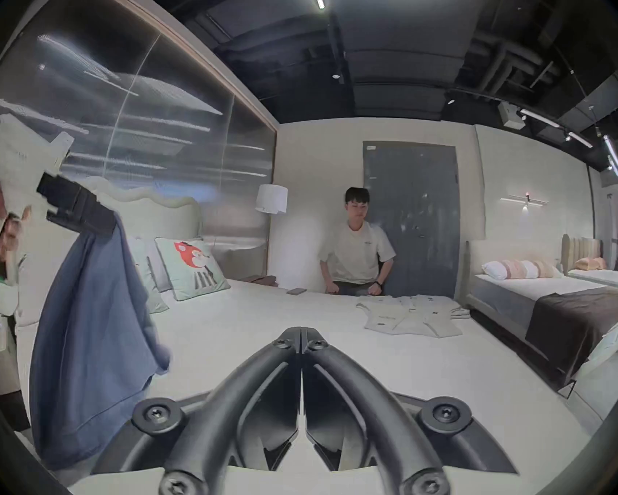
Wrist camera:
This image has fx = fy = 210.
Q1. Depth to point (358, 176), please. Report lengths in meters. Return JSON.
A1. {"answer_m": 2.73}

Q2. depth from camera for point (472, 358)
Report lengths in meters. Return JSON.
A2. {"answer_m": 0.46}

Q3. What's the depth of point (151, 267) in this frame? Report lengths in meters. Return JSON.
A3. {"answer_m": 0.94}

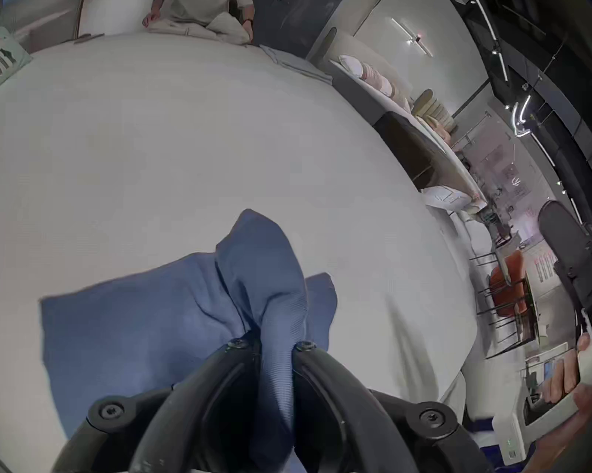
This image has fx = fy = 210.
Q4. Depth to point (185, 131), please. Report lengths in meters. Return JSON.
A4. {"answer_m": 0.24}

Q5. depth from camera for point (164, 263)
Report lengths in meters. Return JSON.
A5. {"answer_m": 0.16}

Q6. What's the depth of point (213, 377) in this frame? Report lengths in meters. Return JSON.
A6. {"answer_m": 0.06}

